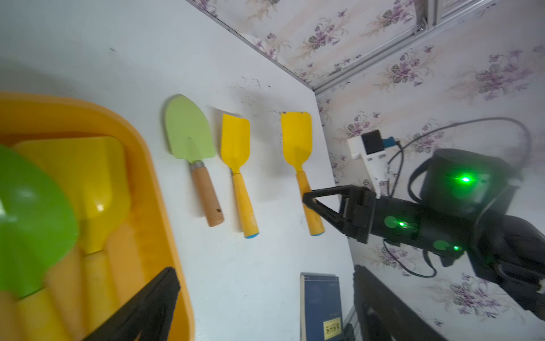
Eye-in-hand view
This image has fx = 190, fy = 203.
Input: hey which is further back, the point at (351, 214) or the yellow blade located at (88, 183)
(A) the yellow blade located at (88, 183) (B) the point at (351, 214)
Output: (B)
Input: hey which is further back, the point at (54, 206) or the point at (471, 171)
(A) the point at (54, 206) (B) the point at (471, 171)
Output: (B)
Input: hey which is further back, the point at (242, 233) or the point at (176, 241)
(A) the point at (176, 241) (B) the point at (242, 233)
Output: (B)
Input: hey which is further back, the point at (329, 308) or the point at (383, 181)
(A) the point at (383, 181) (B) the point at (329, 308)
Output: (B)
